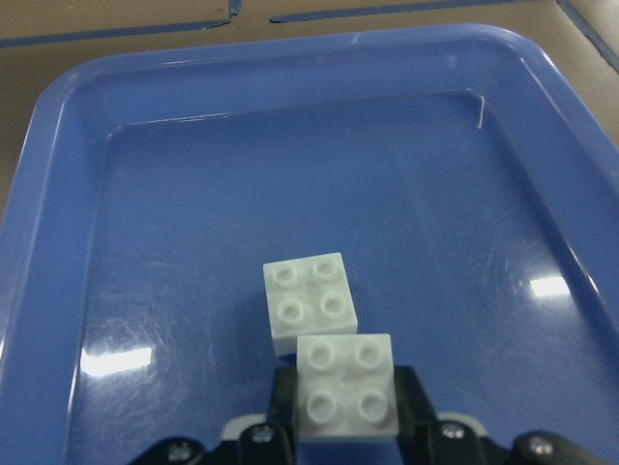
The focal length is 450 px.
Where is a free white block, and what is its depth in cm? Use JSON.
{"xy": [308, 293], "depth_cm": 17.3}
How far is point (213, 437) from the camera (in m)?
0.163
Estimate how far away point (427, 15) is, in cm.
32.4
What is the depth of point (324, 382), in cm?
14.7
